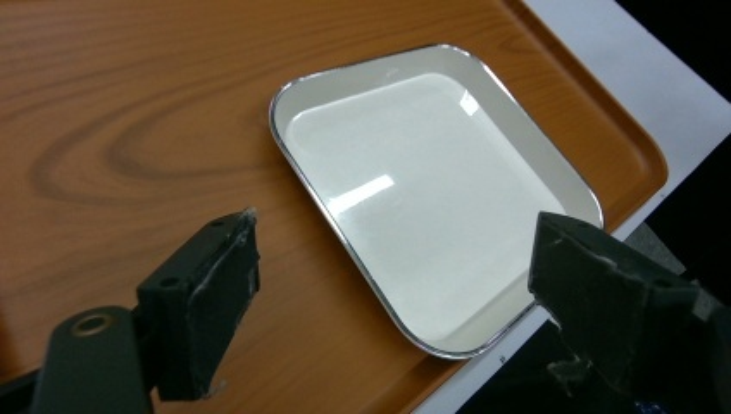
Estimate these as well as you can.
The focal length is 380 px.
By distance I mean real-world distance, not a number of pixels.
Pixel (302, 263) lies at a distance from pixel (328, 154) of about 61mm.
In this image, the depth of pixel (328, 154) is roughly 196mm.
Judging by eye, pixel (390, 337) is 163mm from the camera.
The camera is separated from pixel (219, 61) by 201mm.
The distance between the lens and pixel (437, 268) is 186mm.
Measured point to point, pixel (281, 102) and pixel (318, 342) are 118mm apart.
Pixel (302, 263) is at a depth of 166mm.
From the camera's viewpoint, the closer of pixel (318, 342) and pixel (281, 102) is pixel (318, 342).
